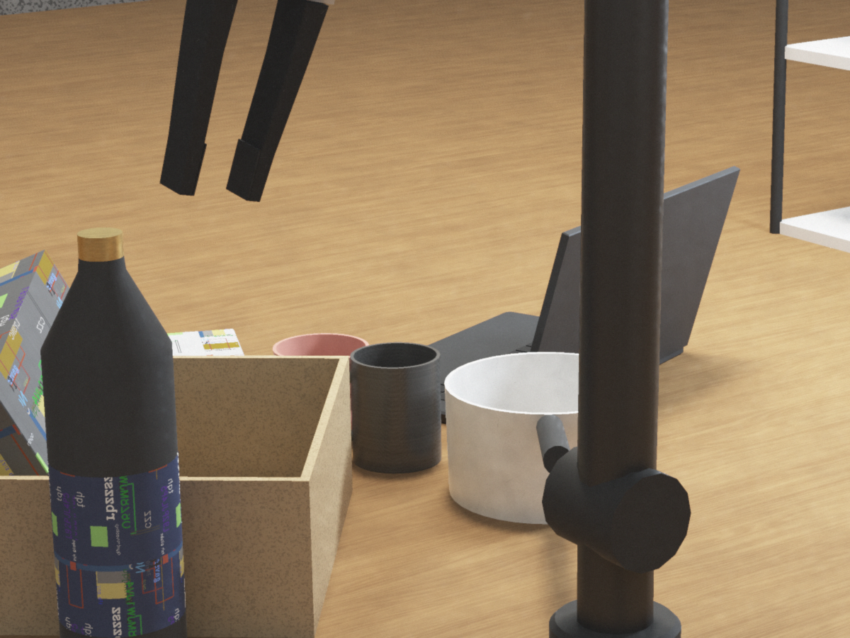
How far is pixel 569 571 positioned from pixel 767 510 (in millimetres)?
210

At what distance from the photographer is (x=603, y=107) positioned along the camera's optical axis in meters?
1.385

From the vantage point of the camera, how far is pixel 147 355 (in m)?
1.434

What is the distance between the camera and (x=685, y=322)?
2.187 meters

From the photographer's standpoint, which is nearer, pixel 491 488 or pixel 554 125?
pixel 491 488

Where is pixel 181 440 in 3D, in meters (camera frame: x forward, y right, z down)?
(1.841, -0.206, 0.103)

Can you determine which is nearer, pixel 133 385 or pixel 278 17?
pixel 278 17

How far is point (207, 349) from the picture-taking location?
2160 mm

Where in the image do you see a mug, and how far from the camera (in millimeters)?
[396, 407], 1873 millimeters

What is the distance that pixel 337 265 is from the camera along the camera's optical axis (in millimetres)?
2583

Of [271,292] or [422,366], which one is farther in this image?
[271,292]

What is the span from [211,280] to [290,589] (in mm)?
1012

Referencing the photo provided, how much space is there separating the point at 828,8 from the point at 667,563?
308.2 centimetres

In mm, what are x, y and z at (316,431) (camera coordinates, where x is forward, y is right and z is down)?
(1633, -81, 84)

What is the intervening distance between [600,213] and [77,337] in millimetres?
351

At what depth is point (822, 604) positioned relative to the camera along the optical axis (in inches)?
63.24

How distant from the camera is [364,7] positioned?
185.15 inches

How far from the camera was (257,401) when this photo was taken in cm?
182.7
